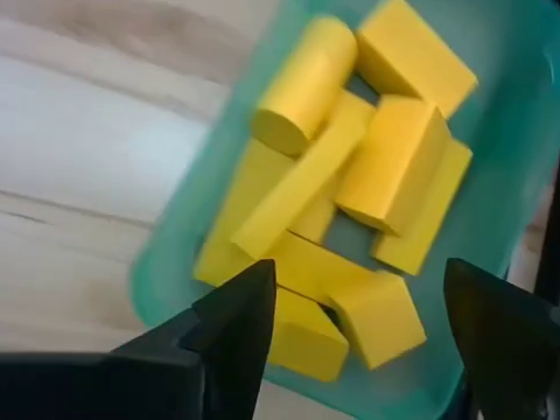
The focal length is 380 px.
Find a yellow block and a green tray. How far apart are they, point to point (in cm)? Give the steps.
Yellow block: pixel (424, 71), depth ≈ 18.2 cm
Green tray: pixel (519, 40), depth ≈ 19.1 cm
Difference in the image plane ≈ 5.5 cm
Depth difference = 19.1 − 18.2 = 0.9 cm
Straight-line distance = √(difference in the image plane² + depth difference²) = √(5.5² + 0.9²) = 5.6 cm
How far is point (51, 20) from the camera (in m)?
0.178
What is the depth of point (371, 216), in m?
0.171
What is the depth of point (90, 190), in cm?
18.1
